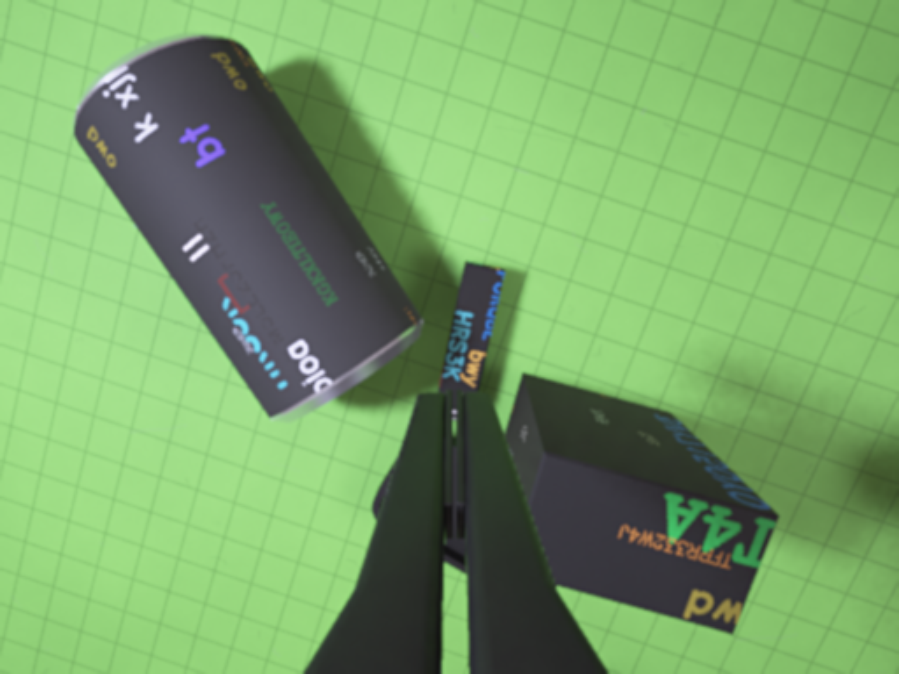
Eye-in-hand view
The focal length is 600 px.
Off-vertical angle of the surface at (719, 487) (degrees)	0 degrees
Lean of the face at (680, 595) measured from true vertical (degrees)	90 degrees
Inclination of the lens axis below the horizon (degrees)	80 degrees
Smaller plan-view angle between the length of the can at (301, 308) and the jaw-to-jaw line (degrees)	58 degrees
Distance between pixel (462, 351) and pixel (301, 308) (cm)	7.3cm
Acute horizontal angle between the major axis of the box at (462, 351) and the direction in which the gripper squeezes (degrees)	78 degrees
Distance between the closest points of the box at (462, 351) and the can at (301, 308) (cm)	1.3cm
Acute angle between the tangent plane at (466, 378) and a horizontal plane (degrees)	0 degrees
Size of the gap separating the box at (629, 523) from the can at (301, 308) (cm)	4.4cm
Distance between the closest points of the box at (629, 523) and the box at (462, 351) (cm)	1.6cm
